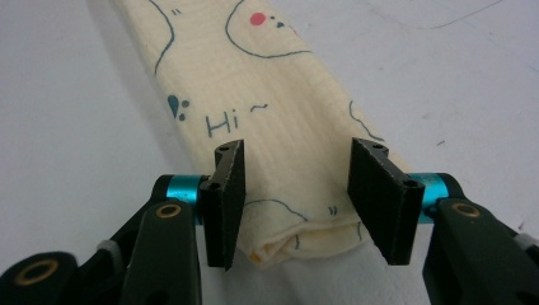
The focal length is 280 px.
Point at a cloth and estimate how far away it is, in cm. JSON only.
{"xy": [252, 90], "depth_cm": 12.5}
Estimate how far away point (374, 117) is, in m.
0.130
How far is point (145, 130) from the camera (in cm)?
12.8
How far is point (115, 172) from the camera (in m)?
0.118
